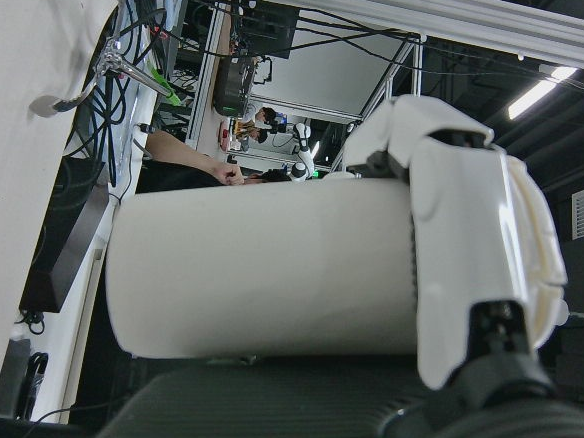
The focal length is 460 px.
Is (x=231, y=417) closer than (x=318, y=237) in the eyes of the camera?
Yes

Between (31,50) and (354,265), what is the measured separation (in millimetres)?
423

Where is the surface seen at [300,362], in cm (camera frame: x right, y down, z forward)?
(0.2, 3.8, 12.2)

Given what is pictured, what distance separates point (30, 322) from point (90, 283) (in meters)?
0.293

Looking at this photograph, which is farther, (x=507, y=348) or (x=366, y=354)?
(x=366, y=354)

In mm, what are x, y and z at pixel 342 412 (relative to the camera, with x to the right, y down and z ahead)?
(10, 39, 92)

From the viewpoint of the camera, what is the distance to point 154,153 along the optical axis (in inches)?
59.59

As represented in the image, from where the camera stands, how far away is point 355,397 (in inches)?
3.84

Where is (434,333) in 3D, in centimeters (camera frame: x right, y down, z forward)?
(2.8, 2.2, 9.0)

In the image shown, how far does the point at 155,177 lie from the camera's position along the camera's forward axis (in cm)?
154.8

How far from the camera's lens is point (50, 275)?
1.821ft

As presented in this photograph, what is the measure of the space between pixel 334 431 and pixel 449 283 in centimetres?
3.5

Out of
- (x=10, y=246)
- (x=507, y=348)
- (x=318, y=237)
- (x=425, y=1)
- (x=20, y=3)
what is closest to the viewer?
(x=507, y=348)

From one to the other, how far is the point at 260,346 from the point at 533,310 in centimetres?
6.6

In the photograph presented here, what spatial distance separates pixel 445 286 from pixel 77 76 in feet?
1.790

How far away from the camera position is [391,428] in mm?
85

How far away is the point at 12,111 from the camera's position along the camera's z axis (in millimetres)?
402

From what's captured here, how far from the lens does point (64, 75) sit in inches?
19.36

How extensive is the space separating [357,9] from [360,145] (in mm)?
551

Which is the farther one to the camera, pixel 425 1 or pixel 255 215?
pixel 425 1

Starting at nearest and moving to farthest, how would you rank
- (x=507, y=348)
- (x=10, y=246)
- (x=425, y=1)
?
(x=507, y=348)
(x=10, y=246)
(x=425, y=1)

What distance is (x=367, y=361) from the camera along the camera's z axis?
122 mm

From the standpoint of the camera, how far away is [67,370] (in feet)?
2.949
